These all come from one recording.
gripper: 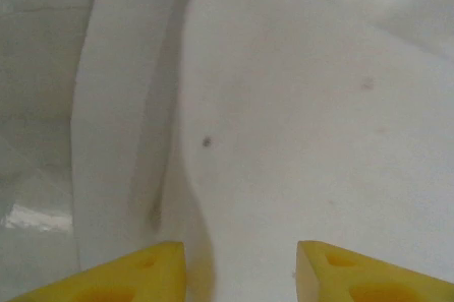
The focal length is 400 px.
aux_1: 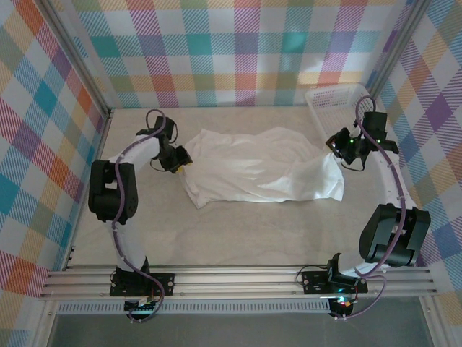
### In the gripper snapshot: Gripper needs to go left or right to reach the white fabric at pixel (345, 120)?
Right.

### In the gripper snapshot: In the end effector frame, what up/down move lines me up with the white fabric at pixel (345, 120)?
Target offset 12 millimeters up.

